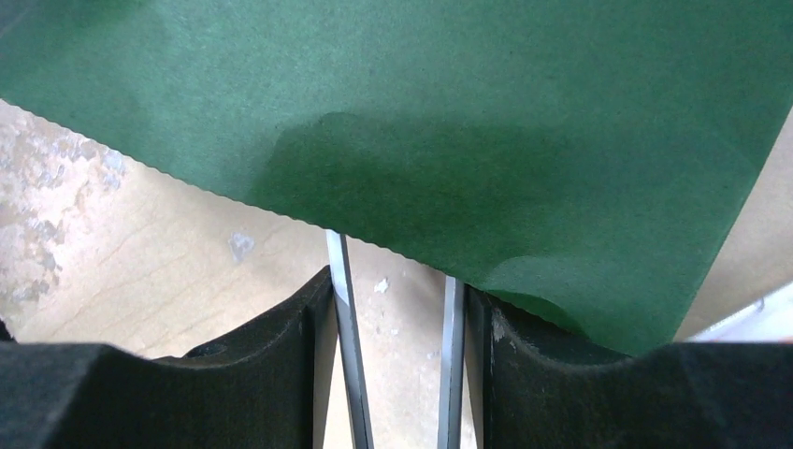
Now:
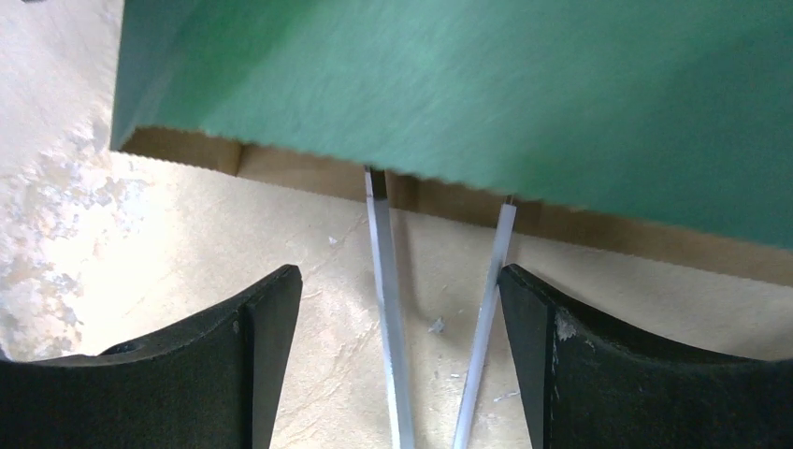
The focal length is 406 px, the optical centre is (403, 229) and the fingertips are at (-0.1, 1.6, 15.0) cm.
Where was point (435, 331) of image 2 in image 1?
[380, 291]
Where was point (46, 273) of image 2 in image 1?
[29, 220]
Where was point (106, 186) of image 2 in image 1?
[90, 141]
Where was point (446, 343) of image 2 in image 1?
[388, 302]
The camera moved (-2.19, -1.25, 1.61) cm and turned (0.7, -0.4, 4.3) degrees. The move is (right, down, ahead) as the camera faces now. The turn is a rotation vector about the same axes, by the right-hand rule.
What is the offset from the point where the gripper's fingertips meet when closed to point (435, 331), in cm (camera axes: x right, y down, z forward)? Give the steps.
Same point in image 1: (380, 291)
Lens distortion: small
Corrected for the turn = (380, 291) rotated by (-0.7, 0.4, -4.3) degrees = (388, 298)
Parallax in x = 388 - 435 = -47 px
Pixels from centre = 388 - 403 = -15 px
Depth = (focal length * move right - pixels from centre * move ahead) / parallax = (406 * (-2.19) - (-15) * 1.61) / (-47) = (-889.14 - (-24.15)) / (-47) = -864.99 / (-47) = 18.4 cm
Right of the camera = (x - centre x) * depth / focal length = (435 - 403) * 18.4 / 406 = 1.5 cm
Down from the camera = (y - centre y) * depth / focal length = (331 - 229) * 18.4 / 406 = 4.6 cm
From the fingertips = (right, down, depth) - fingertips = (1.5, 4.6, 18.4) - (-0.1, 1.6, 15.0) = (1.6, 3.0, 3.4) cm
Would the fingertips close on that exact spot? no
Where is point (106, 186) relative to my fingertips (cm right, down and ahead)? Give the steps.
Same point in image 1: (90, 141)
Lens distortion: small
Corrected for the turn = (90, 141) rotated by (-0.7, 0.4, -4.3) degrees = (90, 170)
Parallax in x = 90 - 106 = -16 px
Pixels from centre = 90 - 403 = -313 px
Depth = (focal length * move right - pixels from centre * move ahead) / parallax = (406 * (-2.19) - (-313) * 1.61) / (-16) = (-889.14 - (-503.93)) / (-16) = -385.21 / (-16) = 24.1 cm
Right of the camera ≈ -18.0 cm
Down from the camera ≈ -2.6 cm
From the fingertips = (right, down, depth) - fingertips = (-18.0, -2.6, 24.1) - (-0.1, 1.6, 15.0) = (-17.9, -4.2, 9.1) cm
Would the fingertips close on that exact spot? no
